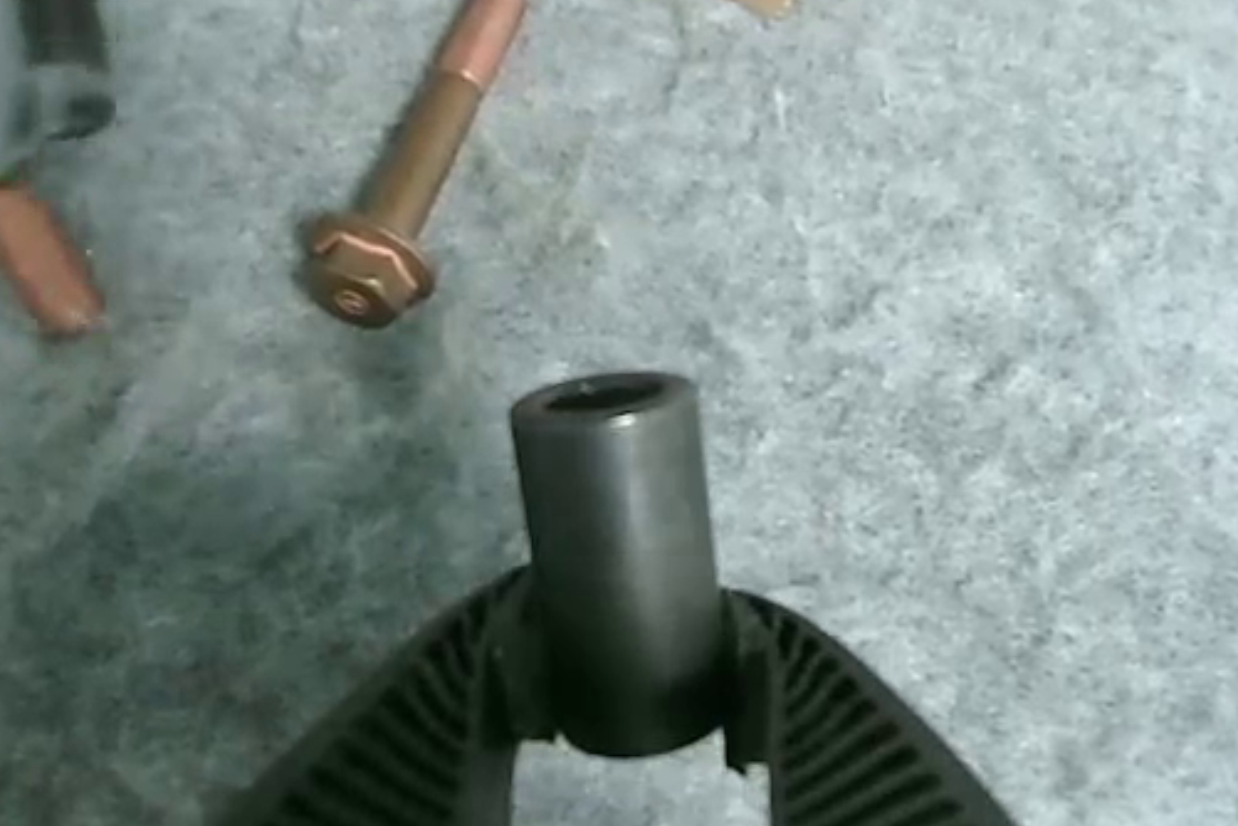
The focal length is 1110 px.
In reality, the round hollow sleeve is 1.9 cm wide.
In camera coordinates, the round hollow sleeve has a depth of 11.0 cm.
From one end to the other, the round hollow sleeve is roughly 4.0 cm.
